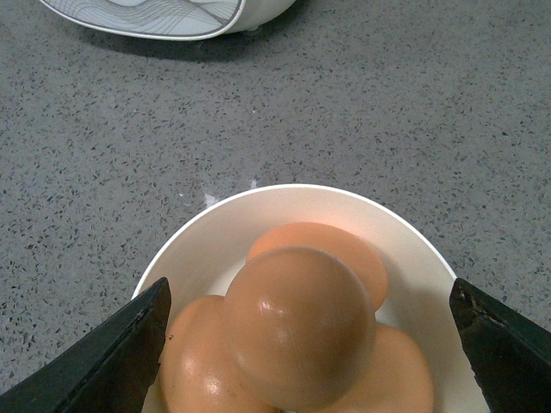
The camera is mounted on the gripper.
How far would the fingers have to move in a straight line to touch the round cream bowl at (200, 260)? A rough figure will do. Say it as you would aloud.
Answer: five centimetres
